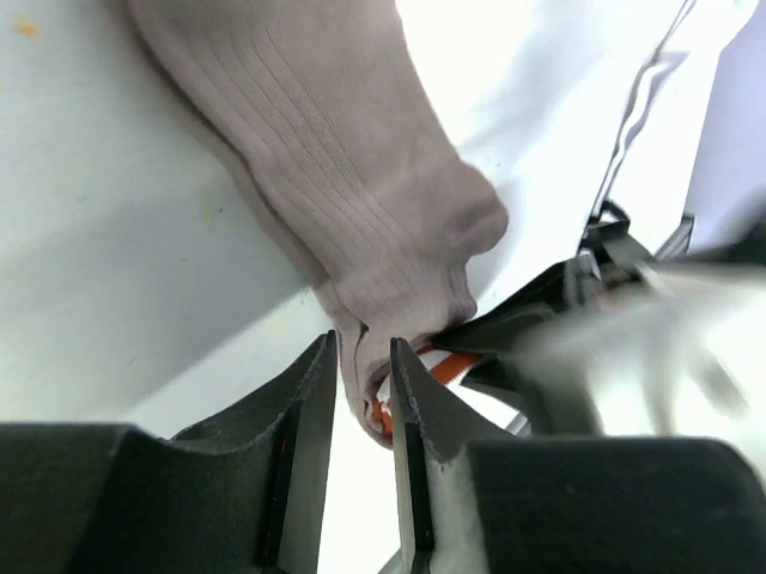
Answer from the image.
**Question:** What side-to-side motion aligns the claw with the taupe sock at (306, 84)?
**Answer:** left: 2 centimetres

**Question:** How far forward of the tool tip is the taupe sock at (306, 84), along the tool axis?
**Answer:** 6 centimetres

